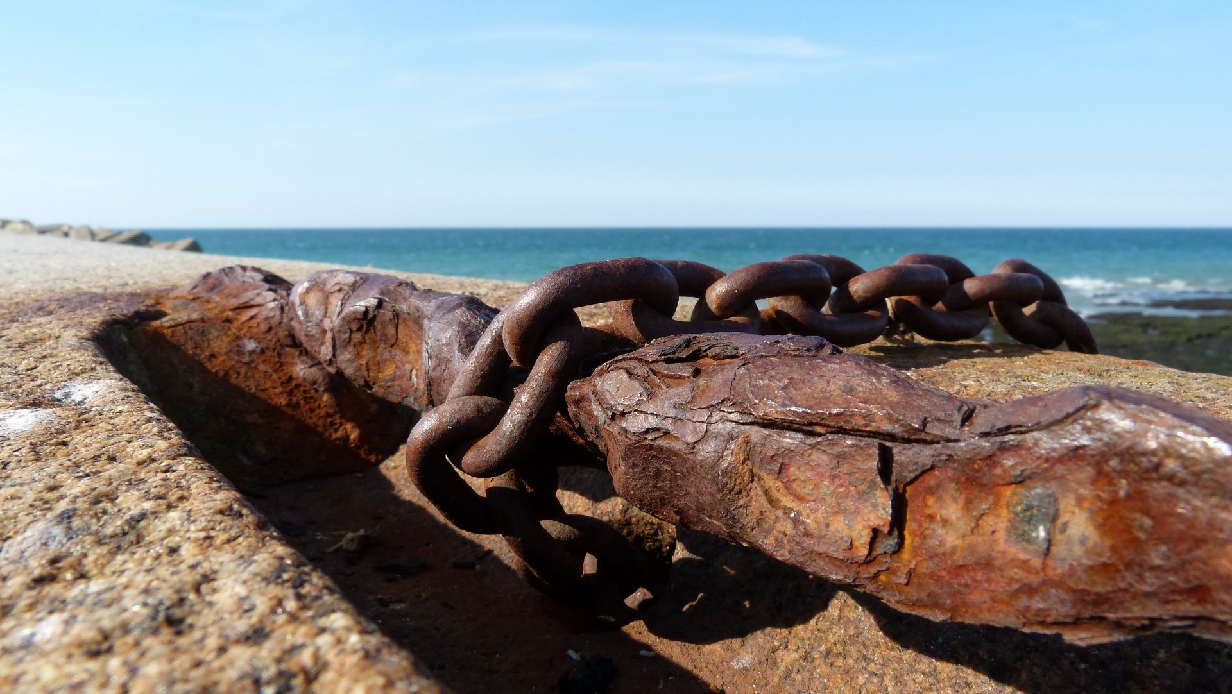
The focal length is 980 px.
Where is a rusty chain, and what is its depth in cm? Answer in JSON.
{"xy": [643, 313], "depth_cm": 69.1}
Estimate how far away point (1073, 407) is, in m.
0.460
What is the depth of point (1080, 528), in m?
0.452
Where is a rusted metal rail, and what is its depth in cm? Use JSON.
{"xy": [800, 438], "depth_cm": 52.4}
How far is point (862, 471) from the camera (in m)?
0.504
